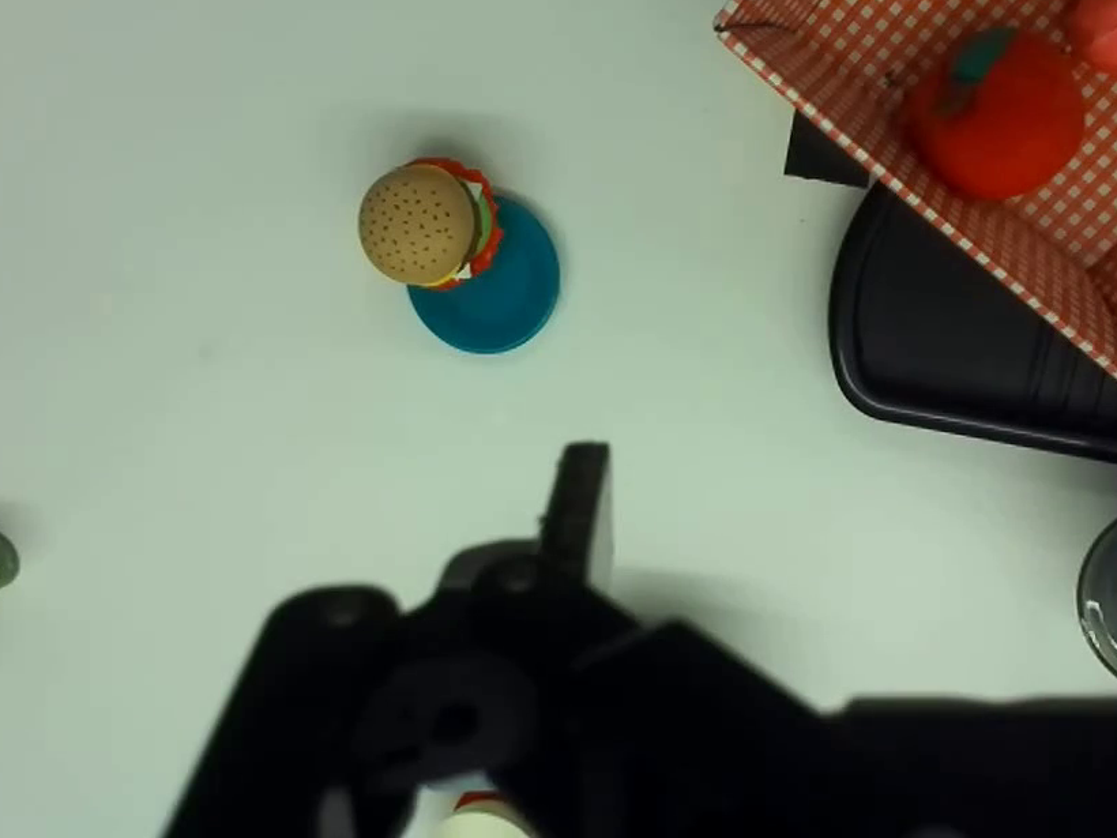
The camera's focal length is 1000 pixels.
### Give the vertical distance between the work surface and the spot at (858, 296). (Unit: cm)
1.9

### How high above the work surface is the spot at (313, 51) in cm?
0.0

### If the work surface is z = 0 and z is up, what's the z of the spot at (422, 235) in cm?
7.1

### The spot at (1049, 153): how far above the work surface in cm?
10.3

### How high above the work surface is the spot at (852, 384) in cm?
2.8

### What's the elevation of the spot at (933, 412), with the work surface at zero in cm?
3.1

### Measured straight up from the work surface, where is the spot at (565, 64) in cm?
0.0

